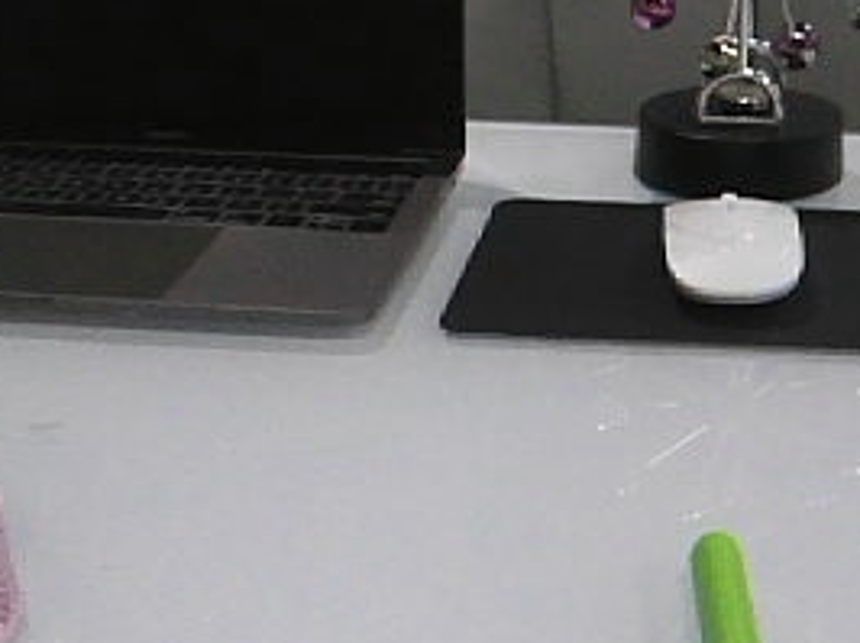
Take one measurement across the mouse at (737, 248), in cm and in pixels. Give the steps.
Actual span ≈ 5.6 cm
Edge pixels: (664, 248), (800, 248)
Apparent span = 800 − 664 = 136 px
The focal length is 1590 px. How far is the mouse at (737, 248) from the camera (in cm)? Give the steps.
Distance = focal length × actual span ÷ apparent span = 1590 × 5.6 ÷ 136 = 65.5 cm
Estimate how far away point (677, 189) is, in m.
0.780
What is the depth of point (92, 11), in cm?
79.5
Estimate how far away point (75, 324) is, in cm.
63.2
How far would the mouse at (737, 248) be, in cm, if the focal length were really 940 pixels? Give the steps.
Distance = focal length × actual span ÷ apparent span = 940 × 5.6 ÷ 136 = 38.7 cm
